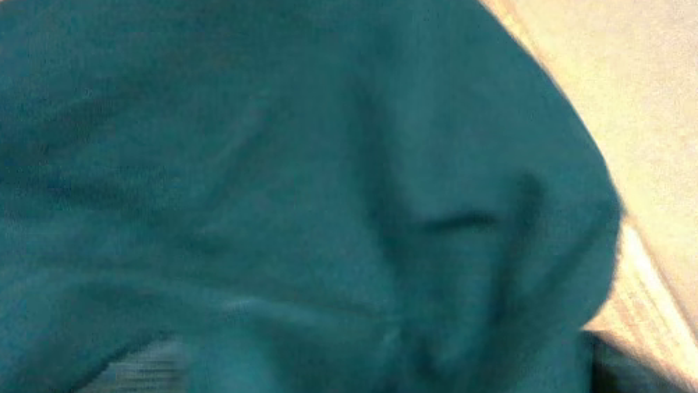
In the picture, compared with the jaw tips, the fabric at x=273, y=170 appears higher.
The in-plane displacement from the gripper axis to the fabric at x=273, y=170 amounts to 5.7cm to the left and 2.1cm down.
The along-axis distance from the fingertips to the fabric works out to 14.7cm.
